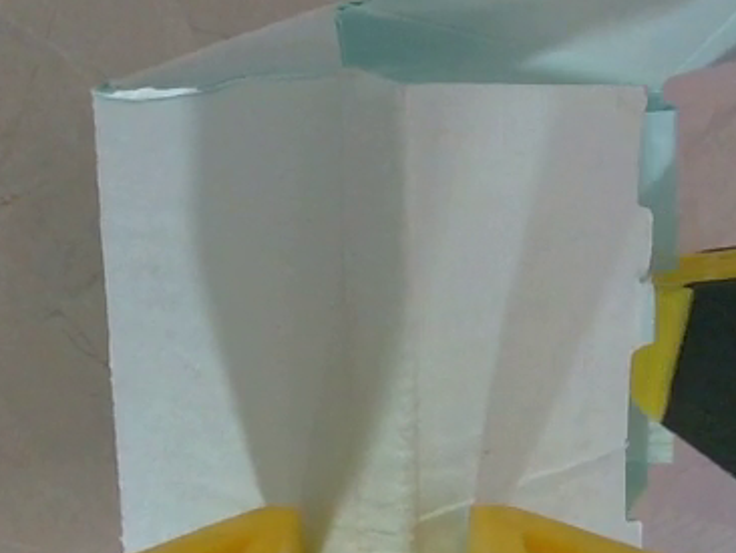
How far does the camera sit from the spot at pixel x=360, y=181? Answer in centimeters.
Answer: 9.5 cm.
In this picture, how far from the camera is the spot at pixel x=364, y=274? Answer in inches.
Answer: 3.8 in.
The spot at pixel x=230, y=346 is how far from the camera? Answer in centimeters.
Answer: 10.8 cm.
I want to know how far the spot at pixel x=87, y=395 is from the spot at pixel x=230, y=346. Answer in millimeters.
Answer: 68 mm.
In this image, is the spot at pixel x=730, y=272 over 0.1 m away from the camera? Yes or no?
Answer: Yes.
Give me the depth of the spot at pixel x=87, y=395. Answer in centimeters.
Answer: 16.2 cm.
